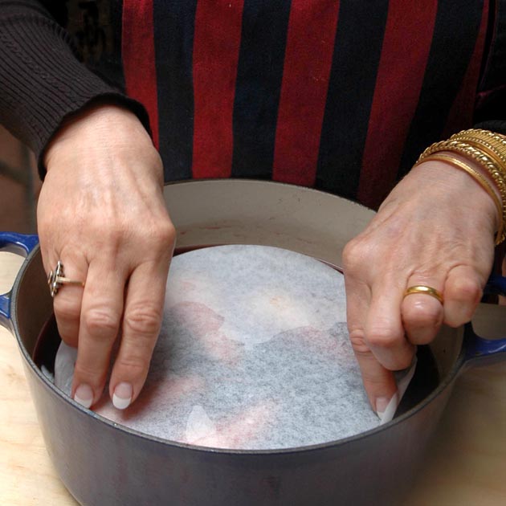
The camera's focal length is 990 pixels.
ok so the gold ring near x=424, y=291 or the stained parchment paper, which is the big one
Reply in plain English. -> In real life, the stained parchment paper.
Let me know whether the silver ring with stone near x=59, y=279 exceeds 4 cm in width. Write 1 for yes and 0 for no. -> 0
i need the depth for the stained parchment paper
Report lengths in centimeters. Reply in plain English. -> It's about 62.9 cm away.
